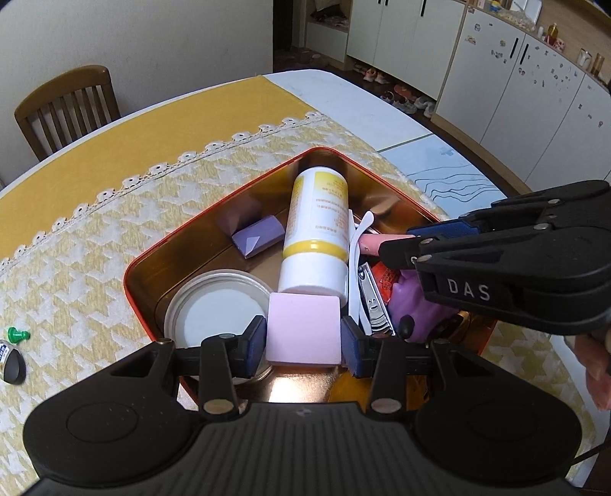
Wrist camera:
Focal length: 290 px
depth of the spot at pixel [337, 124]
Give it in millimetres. 345 mm
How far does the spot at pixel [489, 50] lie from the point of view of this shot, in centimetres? 109.4 cm
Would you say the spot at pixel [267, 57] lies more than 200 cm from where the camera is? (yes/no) no
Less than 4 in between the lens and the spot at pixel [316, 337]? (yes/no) no
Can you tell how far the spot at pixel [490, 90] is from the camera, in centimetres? 126.0 cm
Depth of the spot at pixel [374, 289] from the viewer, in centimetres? 18.7 cm
